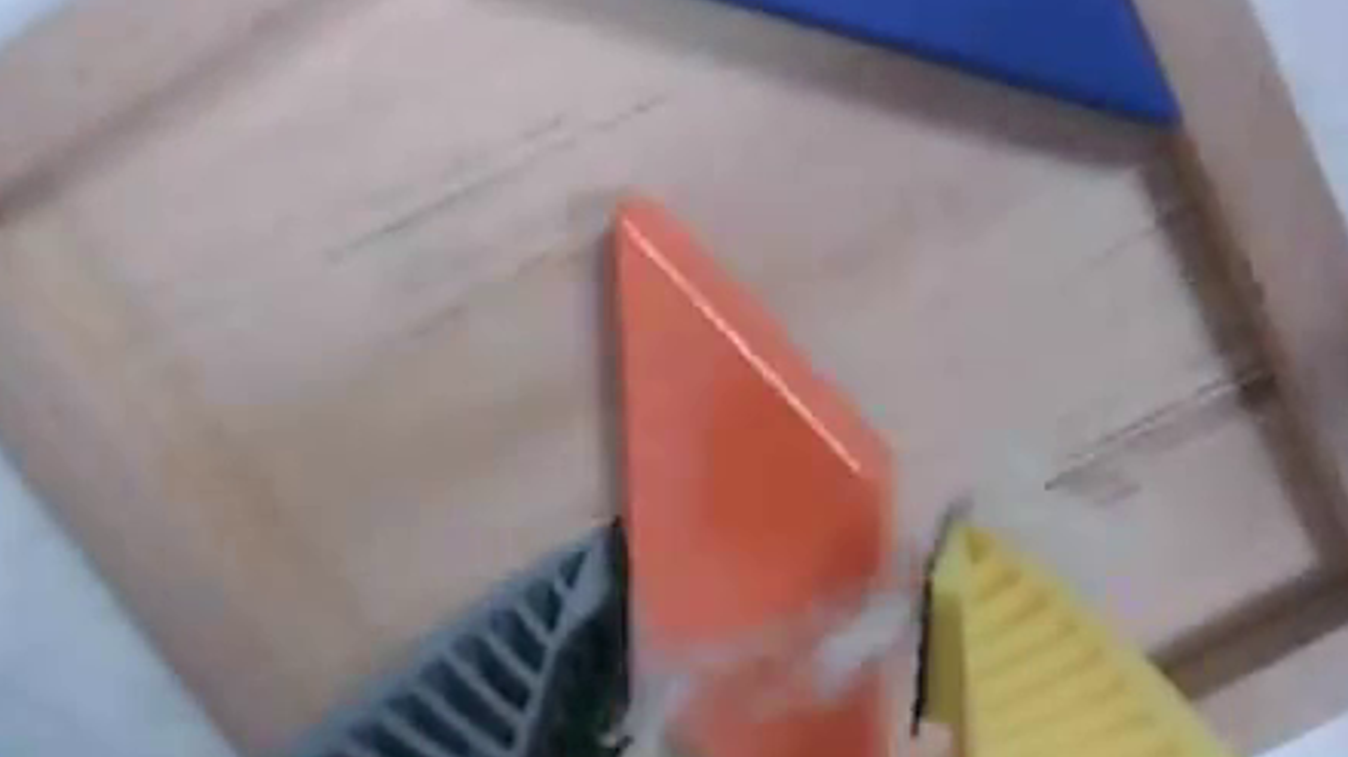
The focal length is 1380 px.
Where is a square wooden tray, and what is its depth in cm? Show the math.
Pixel: (240, 240)
Endpoints: (92, 553), (1265, 56)
Apparent span = sqrt((1265 - 92)^2 + (553 - 56)^2) = 1274 px
True span: about 12.1 cm
Distance = focal length * true span / apparent span = 1380 * 12.1 / 1274 = 13.1 cm
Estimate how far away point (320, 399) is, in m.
0.137
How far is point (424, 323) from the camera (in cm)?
13.6
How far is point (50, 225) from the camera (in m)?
0.131
